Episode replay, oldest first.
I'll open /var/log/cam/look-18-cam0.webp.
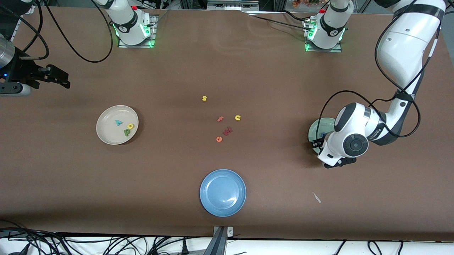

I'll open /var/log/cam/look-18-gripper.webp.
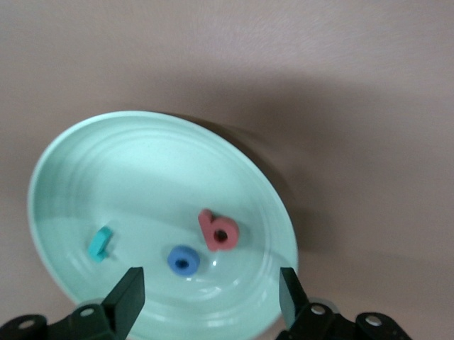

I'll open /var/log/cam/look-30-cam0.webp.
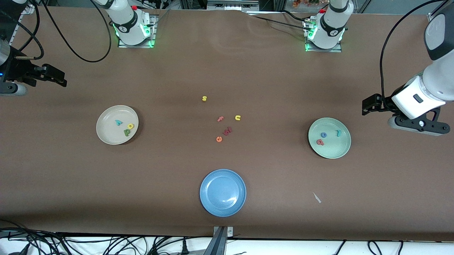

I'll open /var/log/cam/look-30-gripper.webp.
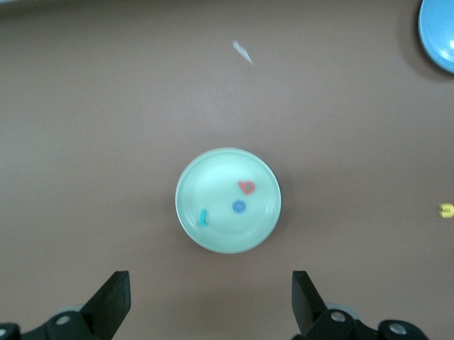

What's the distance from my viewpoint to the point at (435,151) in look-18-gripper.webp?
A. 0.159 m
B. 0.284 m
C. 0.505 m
A.
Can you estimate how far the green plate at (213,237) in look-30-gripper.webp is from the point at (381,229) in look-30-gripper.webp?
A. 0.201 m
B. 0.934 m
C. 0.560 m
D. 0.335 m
D.
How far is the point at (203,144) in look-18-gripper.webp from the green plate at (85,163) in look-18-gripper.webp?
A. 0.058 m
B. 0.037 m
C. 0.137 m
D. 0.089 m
D.
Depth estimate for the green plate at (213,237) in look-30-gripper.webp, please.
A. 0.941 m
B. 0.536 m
B.
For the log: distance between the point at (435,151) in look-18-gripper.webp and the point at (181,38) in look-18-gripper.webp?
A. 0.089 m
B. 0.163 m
B.
